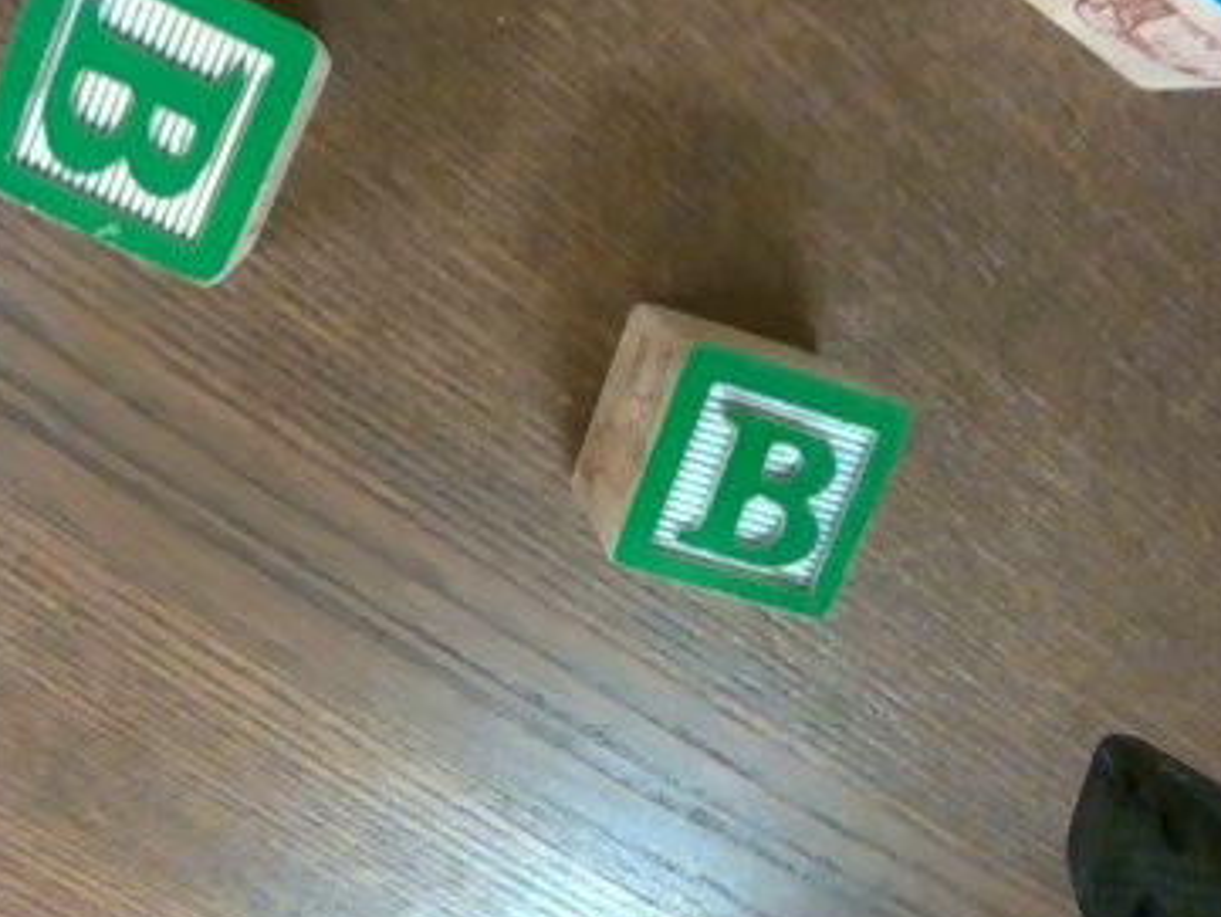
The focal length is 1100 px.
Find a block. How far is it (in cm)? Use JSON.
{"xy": [160, 79], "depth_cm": 12.0}
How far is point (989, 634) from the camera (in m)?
0.18
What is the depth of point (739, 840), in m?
0.18
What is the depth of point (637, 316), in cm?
15.3
